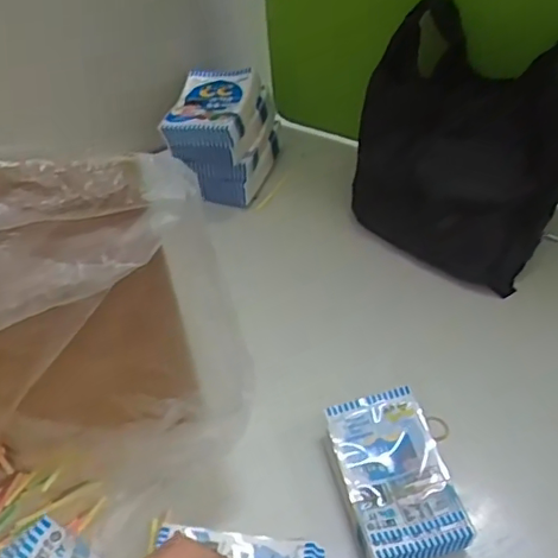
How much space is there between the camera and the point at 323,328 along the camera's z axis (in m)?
0.662

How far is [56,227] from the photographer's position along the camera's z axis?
31.1 centimetres

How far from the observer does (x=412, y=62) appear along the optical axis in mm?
557

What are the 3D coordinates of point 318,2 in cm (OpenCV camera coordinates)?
(4.7, -32.1, 78.9)

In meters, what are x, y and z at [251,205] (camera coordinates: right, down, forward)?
(-0.028, -0.073, 0.675)

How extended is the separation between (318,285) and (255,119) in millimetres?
175

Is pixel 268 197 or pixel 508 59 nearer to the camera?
pixel 508 59

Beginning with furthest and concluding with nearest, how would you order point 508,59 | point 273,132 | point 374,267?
point 273,132, point 374,267, point 508,59

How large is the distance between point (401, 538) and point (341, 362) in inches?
10.03

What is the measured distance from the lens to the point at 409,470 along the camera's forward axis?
17.80 inches

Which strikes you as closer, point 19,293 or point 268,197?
point 19,293

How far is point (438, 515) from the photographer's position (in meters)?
0.428

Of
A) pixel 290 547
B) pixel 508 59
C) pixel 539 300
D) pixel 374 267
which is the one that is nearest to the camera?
pixel 290 547

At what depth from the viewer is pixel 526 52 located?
1.749 ft

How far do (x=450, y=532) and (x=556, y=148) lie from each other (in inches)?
12.56

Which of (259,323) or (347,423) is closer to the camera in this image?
(347,423)

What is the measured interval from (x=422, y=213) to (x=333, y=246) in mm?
96

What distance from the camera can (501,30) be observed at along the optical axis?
0.564 metres

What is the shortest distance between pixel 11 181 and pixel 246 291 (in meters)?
0.403

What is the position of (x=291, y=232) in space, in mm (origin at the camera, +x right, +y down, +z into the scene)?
(12, -46, 661)

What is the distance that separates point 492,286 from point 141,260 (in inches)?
14.50

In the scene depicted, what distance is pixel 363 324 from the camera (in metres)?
0.649

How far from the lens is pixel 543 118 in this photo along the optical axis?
0.539 metres
